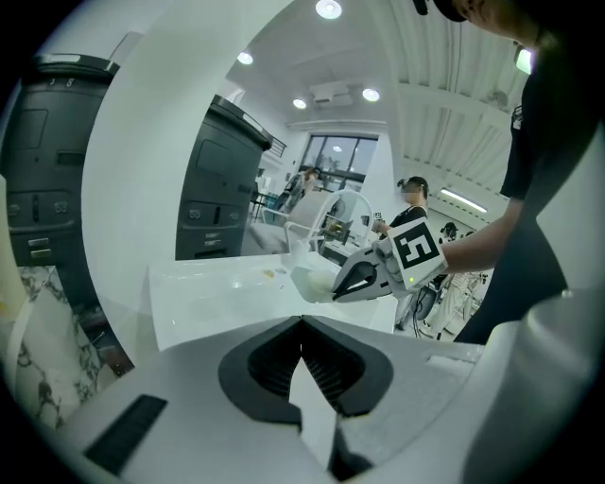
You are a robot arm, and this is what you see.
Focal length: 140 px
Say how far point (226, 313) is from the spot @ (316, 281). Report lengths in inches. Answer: ~7.4 inches
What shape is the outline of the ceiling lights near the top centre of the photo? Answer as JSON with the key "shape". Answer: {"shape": "round"}
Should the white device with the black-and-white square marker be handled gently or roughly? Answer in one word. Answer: Gently
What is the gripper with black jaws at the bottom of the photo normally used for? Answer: Grasping and holding objects
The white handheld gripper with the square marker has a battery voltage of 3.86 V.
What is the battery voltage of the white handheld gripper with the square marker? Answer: 3.86 V
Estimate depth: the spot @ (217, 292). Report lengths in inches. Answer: ~10.9 inches
